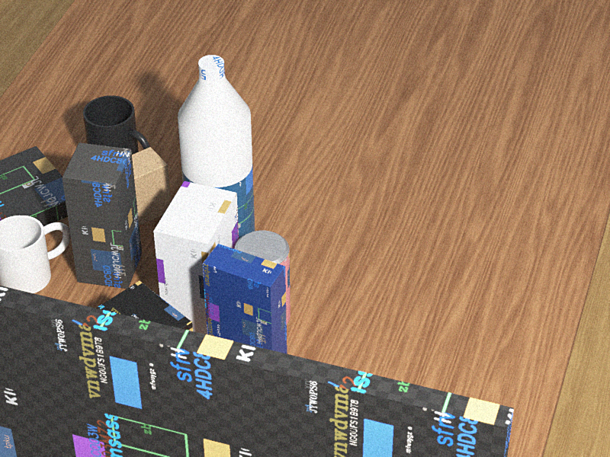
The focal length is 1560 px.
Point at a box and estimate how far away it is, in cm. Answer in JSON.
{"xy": [245, 298], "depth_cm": 176.8}
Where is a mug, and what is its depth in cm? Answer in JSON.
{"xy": [27, 252], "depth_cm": 193.6}
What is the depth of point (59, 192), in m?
2.08
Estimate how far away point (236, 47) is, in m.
2.37
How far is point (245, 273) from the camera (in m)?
1.75
